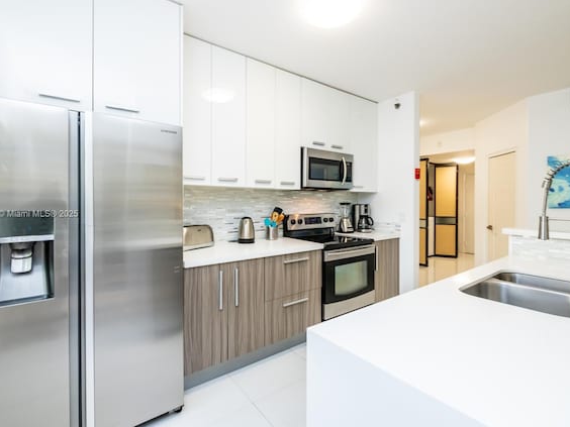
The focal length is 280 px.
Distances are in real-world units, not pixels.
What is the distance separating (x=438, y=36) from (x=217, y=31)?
5.30 feet

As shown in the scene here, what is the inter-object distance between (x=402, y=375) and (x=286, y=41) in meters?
2.26

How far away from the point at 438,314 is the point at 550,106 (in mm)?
3794

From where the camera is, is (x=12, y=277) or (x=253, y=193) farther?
(x=253, y=193)

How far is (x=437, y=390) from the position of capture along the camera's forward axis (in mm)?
591

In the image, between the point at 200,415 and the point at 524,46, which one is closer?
the point at 200,415

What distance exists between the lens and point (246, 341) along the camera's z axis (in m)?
2.01

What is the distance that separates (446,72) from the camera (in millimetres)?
2707

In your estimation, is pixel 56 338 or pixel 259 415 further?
pixel 259 415

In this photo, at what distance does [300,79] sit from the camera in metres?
2.71

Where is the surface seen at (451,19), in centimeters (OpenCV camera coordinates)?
(111, -130, 193)

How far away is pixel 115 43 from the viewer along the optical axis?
1485 mm

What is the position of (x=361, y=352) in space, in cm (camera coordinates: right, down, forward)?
(20, 36, 73)

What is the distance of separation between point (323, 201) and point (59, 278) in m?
2.62

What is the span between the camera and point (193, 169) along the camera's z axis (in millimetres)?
2041

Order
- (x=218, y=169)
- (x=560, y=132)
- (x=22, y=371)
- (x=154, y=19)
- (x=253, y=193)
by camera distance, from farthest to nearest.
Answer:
(x=560, y=132)
(x=253, y=193)
(x=218, y=169)
(x=154, y=19)
(x=22, y=371)

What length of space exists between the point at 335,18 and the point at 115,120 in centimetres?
149

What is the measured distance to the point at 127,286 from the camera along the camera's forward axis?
1.38 meters

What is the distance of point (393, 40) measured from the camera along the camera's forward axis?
217 centimetres

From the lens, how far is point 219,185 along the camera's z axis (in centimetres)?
218

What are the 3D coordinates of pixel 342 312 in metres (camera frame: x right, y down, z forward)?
(0.52, 0.91, 2.58)

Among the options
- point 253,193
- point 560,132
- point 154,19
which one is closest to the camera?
point 154,19

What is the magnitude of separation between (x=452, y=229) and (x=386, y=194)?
436cm
